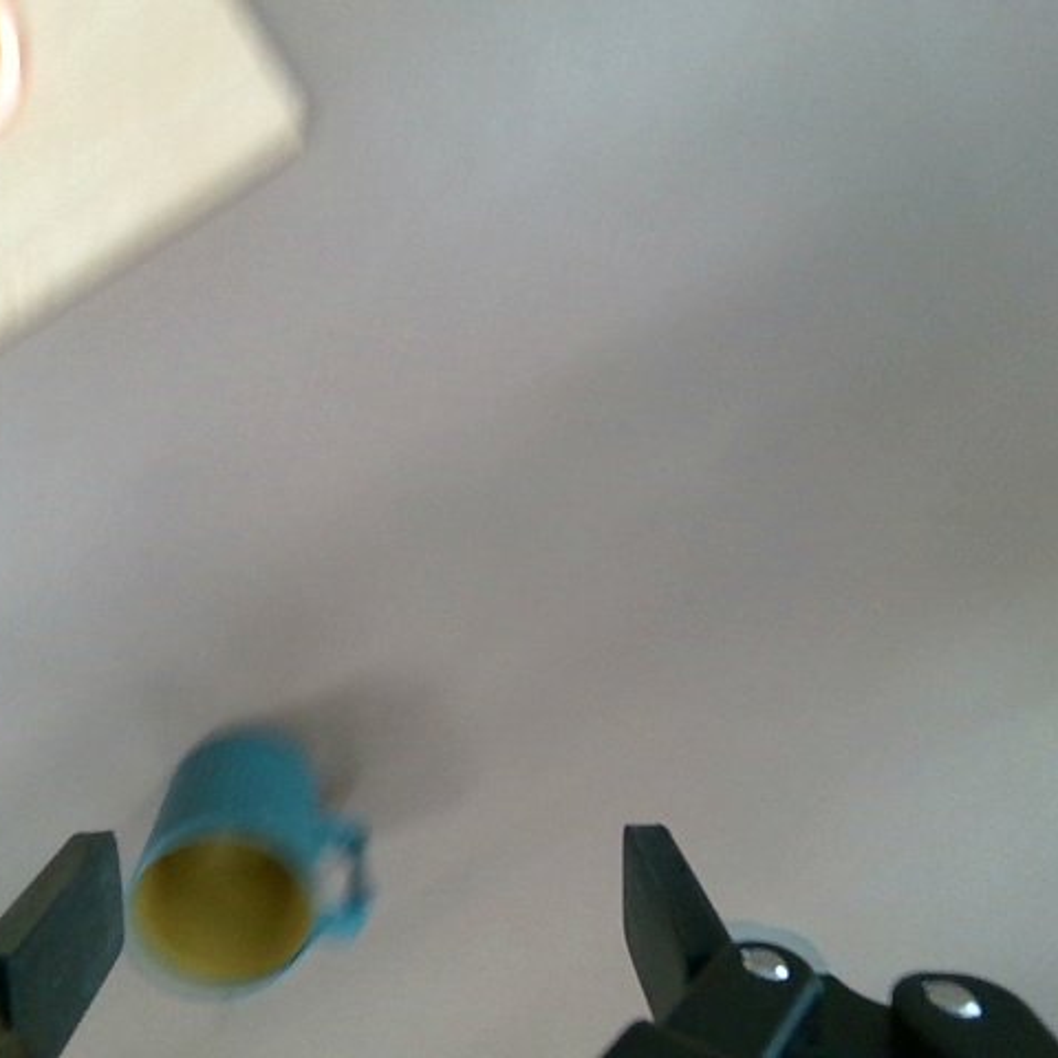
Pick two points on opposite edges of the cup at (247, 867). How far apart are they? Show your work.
Actual size ≈ 12.0 cm
Edge pixels: (247, 730), (247, 988)
Size in the image = 988 − 730 = 258 px
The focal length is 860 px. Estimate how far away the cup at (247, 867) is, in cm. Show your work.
Distance from the camera = focal length × actual size / size in the image = 860 × 12.0 / 258 = 40.0 cm
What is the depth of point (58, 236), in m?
0.369
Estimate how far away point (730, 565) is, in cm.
45.2
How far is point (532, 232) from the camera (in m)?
0.405
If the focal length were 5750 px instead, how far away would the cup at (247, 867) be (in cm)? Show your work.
Distance from the camera = focal length × actual size / size in the image = 5750 × 12.0 / 258 = 267.4 cm
